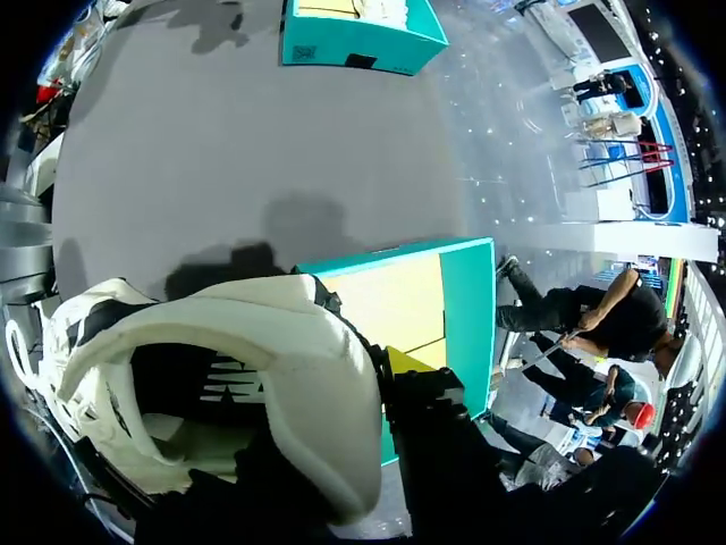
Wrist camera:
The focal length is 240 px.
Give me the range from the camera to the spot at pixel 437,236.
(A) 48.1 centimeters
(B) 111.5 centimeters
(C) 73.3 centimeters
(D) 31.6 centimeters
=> (A)
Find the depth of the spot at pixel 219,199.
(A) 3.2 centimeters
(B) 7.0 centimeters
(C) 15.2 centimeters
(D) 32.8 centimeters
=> (D)
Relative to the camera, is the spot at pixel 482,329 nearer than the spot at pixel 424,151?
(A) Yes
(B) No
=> (A)
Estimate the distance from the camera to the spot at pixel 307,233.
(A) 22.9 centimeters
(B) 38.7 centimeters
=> (B)
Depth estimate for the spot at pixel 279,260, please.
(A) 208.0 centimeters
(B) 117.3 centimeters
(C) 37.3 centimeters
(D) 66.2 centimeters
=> (C)
